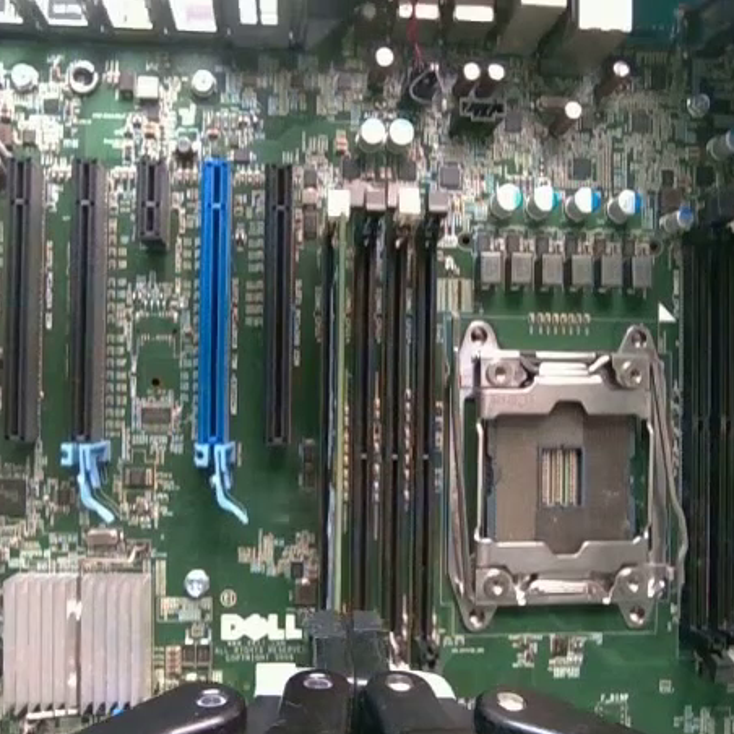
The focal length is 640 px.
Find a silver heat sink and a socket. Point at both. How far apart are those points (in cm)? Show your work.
Silver heat sink: pixel (75, 642), depth ≈ 20.3 cm
Socket: pixel (561, 476), depth ≈ 21.8 cm
Gap in the image plane ≈ 16.8 cm
Depth gap = 21.8 - 20.3 = 1.5 cm
Total distance = √(gap in the image plane² + depth gap²) = √(16.8² + 1.5²) = 16.9 cm
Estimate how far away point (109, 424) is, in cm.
21.2
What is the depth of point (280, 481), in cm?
21.5
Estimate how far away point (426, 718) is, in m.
0.097
